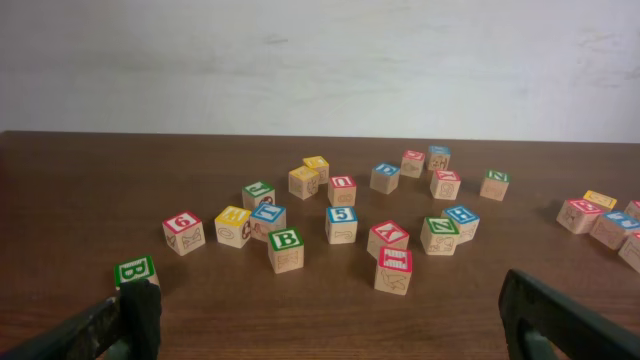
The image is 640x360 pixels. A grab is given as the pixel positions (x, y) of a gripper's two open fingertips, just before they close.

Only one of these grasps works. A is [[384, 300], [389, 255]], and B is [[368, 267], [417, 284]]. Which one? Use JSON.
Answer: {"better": "B", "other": "blocked"}

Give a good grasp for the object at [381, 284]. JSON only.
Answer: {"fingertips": [[364, 271], [418, 282]]}

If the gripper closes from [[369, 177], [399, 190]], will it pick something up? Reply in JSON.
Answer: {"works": true}

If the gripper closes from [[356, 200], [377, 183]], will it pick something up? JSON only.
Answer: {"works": false, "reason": "finger_hits_object"}

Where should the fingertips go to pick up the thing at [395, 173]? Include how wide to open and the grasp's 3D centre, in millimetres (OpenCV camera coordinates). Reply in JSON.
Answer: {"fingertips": [[363, 176], [409, 185]], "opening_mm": 68, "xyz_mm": [97, 0, 479]}

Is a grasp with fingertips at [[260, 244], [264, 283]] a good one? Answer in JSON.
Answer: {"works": false, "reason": "slips"}

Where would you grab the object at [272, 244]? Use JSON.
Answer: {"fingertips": [[259, 262], [309, 249]]}

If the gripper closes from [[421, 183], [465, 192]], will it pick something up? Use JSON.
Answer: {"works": true}

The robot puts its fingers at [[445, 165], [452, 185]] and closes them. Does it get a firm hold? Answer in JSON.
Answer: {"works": false, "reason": "finger_hits_object"}

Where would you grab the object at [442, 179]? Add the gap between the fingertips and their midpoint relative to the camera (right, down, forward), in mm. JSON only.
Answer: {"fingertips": [[424, 182], [464, 196]], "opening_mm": 58, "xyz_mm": [176, 13, 463]}

